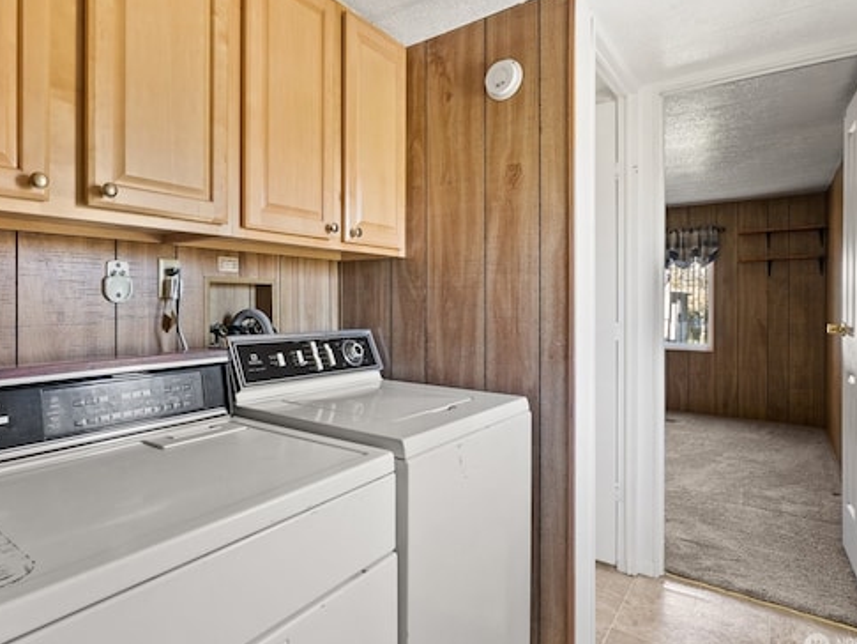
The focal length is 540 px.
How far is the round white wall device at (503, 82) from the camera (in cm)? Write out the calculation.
Edge pixels: (504, 58), (504, 101)
True span ≈ 13.7 cm
Span in pixels = 101 - 58 = 43 px
Depth = focal length · true span / span in pixels = 540 · 13.7 / 43 = 172.0 cm
